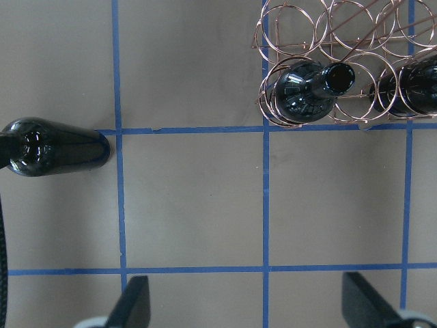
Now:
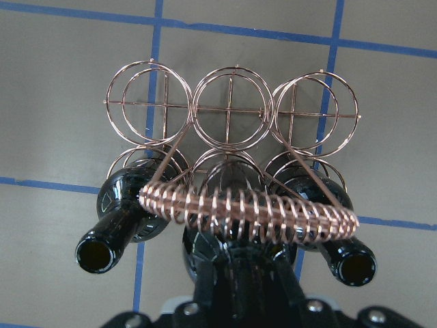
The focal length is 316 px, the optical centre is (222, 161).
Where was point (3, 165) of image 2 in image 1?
[140, 118]
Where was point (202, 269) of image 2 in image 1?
on the gripper
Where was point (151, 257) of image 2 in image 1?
[275, 185]
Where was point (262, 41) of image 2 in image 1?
out of view
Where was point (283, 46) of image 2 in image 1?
out of view
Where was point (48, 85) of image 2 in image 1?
[176, 43]
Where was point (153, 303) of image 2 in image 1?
[281, 229]
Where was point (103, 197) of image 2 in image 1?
[285, 84]
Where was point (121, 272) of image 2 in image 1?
[249, 203]
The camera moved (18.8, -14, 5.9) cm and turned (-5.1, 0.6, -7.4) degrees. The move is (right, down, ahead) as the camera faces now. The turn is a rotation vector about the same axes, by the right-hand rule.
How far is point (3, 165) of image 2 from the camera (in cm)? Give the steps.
Match in image 1: (140, 118)
Lens distortion: small
With the camera's turn undone = (140, 118) rotated by (5.1, -0.6, 7.4) degrees = (143, 78)
Disparity in x = 143 − 3 = 140 px
Pixels from centre = 143 − 222 = -79 px
Depth = (focal length × move right − pixels from centre × move ahead) ÷ disparity = (316 × 18.8 − (-79) × 5.9) ÷ 140 = (5940.8 − (-466.1)) ÷ 140 = 6406.9 ÷ 140 = 45.8 cm
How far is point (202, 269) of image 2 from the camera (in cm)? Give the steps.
Match in image 1: it moves with the camera, so can't triangulate
Depth ≈ 14.7 cm
